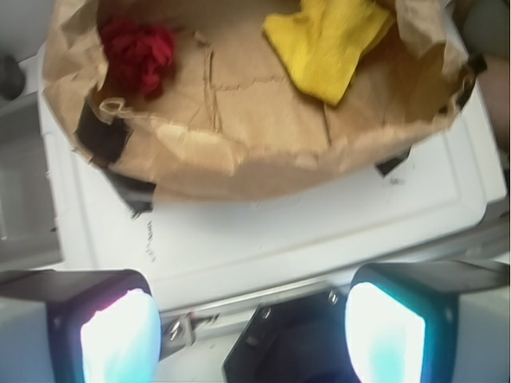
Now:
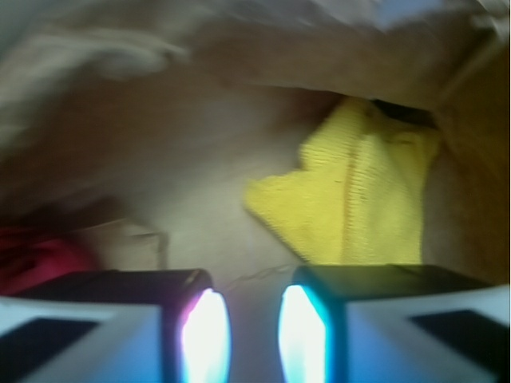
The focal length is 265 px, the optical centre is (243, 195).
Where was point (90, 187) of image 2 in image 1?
[173, 18]
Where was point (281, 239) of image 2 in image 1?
[280, 61]
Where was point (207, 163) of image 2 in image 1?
[241, 14]
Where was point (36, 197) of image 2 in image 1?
[145, 15]
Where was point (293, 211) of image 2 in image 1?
[288, 38]
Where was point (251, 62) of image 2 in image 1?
out of view
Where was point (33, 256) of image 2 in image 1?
[150, 32]
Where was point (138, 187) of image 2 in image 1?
[199, 23]
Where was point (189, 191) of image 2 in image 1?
[229, 29]
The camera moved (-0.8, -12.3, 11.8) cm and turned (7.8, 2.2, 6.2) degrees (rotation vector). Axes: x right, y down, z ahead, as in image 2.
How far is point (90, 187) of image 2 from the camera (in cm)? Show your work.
Match in image 1: (173, 18)
Lens distortion: too large to triangulate
Estimated depth ~ 14.2 cm
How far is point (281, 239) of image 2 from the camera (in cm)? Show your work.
Match in image 1: (280, 61)
Lens distortion: small
Corrected for the turn = (280, 61) rotated by (-7.8, -2.2, -6.2) degrees = (256, 102)
Shift in y = 102 - 239 = -137 px
Pixels from centre = 102 - 195 = -93 px
Depth = (focal length * move down - pixels from centre * move ahead) / shift = (265 * (-12.3) - (-93) * 11.8) / (-137) = (-3259.5 - (-1097.4)) / (-137) = -2162.1 / (-137) = 15.8 cm
